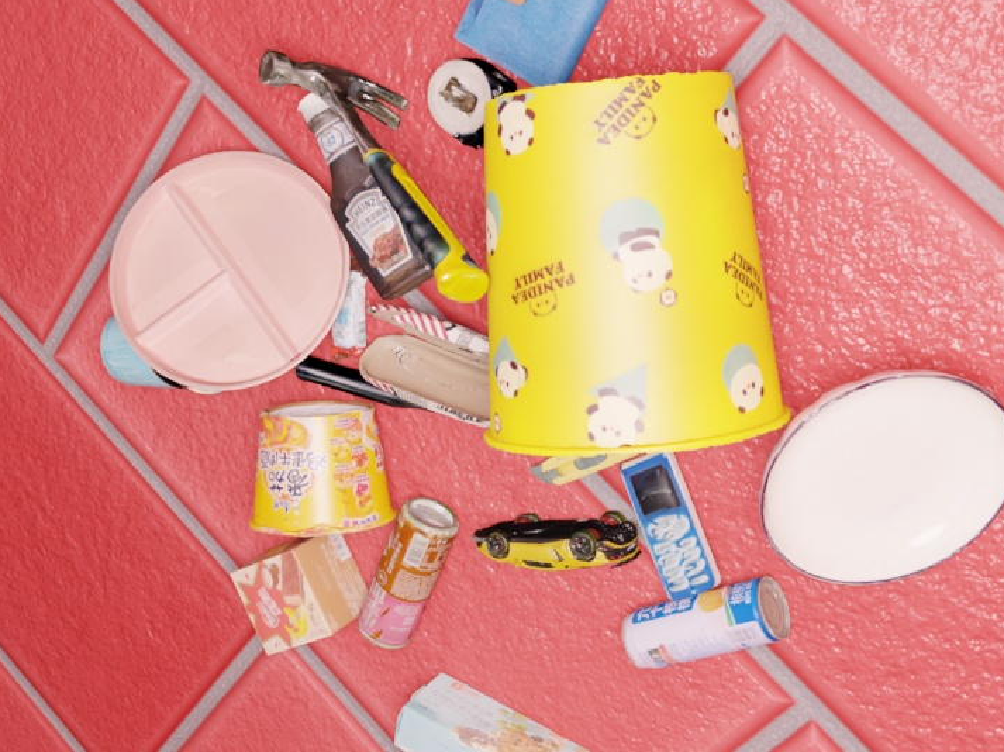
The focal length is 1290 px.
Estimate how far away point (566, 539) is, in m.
1.117
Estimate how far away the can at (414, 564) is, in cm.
123.5
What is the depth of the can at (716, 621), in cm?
109.2
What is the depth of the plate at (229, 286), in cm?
120.2
